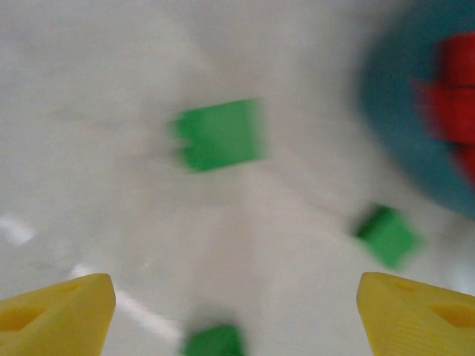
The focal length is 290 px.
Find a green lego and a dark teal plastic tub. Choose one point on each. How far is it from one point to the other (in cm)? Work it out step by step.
Green lego: at (221, 135), depth ≈ 14.6 cm
Dark teal plastic tub: at (403, 57), depth ≈ 19.1 cm
Gap across the image ≈ 13.2 cm
Depth gap = 19.1 − 14.6 = 4.5 cm
Straight-line distance = √(gap across the image² + depth gap²) = √(13.2² + 4.5²) = 13.9 cm
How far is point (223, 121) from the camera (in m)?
0.145
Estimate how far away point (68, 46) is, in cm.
15.2
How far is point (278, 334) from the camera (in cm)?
21.3
